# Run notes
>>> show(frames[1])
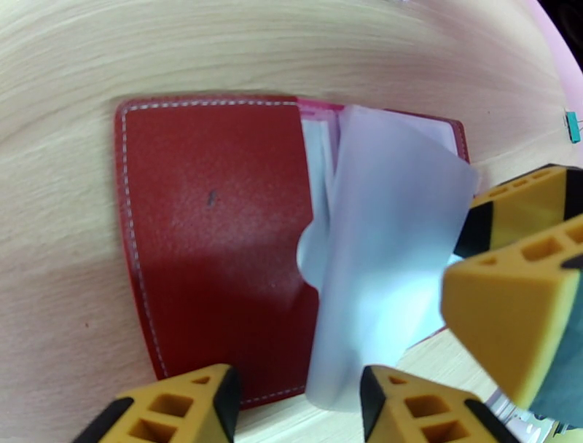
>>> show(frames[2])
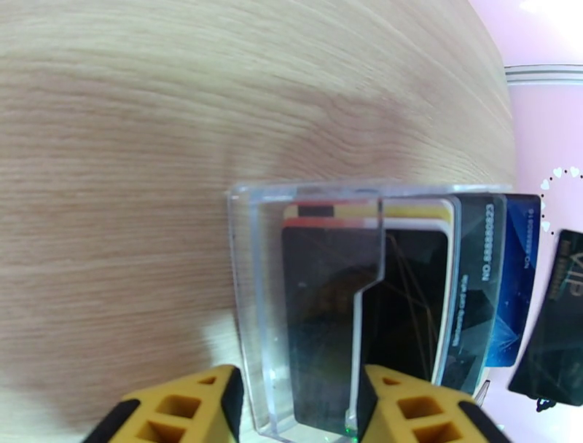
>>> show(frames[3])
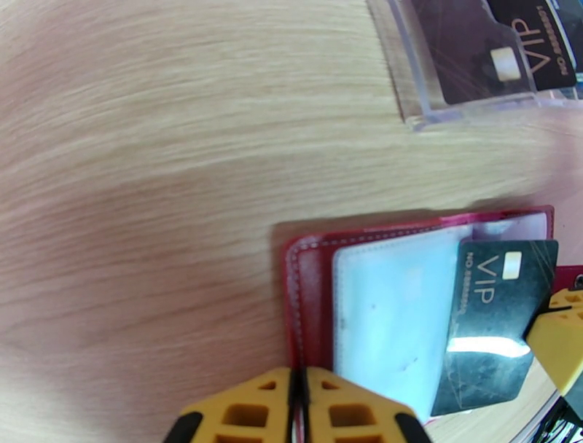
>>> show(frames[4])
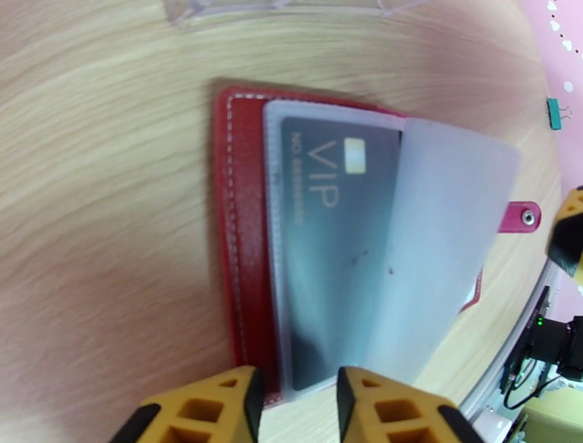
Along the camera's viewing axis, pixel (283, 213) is 9 cm out.
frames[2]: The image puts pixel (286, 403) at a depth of 11 cm.
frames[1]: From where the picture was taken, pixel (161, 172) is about 8 cm away.
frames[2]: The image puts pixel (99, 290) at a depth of 7 cm.
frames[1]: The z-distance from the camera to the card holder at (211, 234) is 9 cm.
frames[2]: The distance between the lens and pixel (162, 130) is 8 cm.
